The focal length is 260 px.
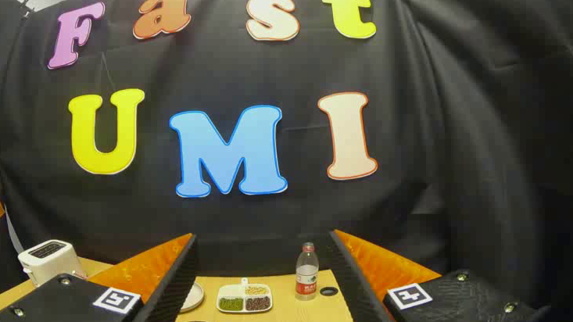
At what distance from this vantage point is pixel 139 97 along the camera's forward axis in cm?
65.3

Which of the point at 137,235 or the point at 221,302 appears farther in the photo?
the point at 137,235

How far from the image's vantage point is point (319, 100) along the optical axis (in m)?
0.745

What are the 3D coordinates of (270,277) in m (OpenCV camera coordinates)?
(-0.045, 0.459, 0.785)

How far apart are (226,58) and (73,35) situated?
24.81 inches

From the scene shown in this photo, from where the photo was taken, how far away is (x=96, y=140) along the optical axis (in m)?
0.642

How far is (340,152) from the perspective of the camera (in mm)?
768

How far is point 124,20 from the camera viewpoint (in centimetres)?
61.0

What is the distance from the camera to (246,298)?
641 millimetres

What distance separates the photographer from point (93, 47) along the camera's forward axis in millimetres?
590

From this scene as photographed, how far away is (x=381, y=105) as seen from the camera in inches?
30.37

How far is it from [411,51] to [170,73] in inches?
32.71

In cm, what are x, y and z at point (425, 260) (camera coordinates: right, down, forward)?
(52.0, 43.0, 75.9)

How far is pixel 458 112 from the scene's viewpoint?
65.4 cm

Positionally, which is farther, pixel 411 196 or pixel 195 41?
pixel 411 196

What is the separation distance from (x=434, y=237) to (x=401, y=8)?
982mm

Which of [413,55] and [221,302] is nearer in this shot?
[221,302]

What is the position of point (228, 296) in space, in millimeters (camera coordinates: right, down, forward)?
(-158, 473, 644)

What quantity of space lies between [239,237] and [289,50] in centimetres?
69.3

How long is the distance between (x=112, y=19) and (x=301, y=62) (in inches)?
28.13

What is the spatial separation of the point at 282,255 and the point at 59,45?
46.94 inches
